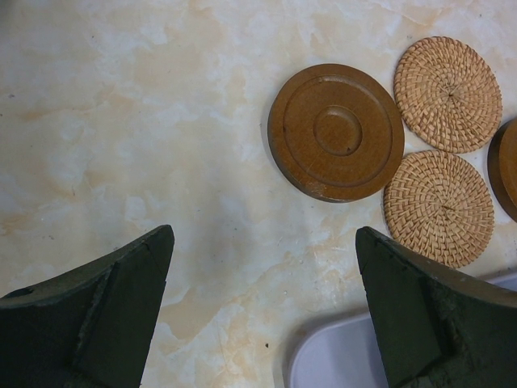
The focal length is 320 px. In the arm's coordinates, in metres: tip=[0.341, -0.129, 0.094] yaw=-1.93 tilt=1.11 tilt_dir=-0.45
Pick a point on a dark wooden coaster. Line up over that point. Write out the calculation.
Dark wooden coaster: pixel (336, 131)
Going straight down, the gripper lands at: (247, 246)
Error right in the picture ≈ 0.069 m
Error up in the picture ≈ 0.088 m
Picture right, in the arm's axes = (cos(yaw), sin(yaw)) = (cos(-1.93), sin(-1.93)) = (-0.352, -0.936)
Picture up, in the arm's axes = (-sin(yaw), cos(yaw)) = (0.936, -0.352)
Move = error right * picture right + error up * picture up = 0.069 * (-0.352, -0.936) + 0.088 * (0.936, -0.352) = (0.058, -0.096) m
New position = tip + move = (0.341, -0.129) + (0.058, -0.096) = (0.399, -0.225) m
Length of the move = sqrt(0.058^2 + (-0.096)^2) = 0.112 m
Already lined up (within 0.02 m)? 0.112 >= 0.02, so no
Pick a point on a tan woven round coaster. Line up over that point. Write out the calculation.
Tan woven round coaster: pixel (447, 93)
Going straight down, the gripper lands at: (247, 246)
Error right in the picture ≈ 0.174 m
Error up in the picture ≈ 0.132 m
Picture right, in the arm's axes = (cos(yaw), sin(yaw)) = (cos(-1.93), sin(-1.93)) = (-0.352, -0.936)
Picture up, in the arm's axes = (-sin(yaw), cos(yaw)) = (0.936, -0.352)
Move = error right * picture right + error up * picture up = 0.174 * (-0.352, -0.936) + 0.132 * (0.936, -0.352) = (0.062, -0.209) m
New position = tip + move = (0.341, -0.129) + (0.062, -0.209) = (0.403, -0.338) m
Length of the move = sqrt(0.062^2 + (-0.209)^2) = 0.218 m
Already lined up (within 0.02 m)? 0.218 >= 0.02, so no
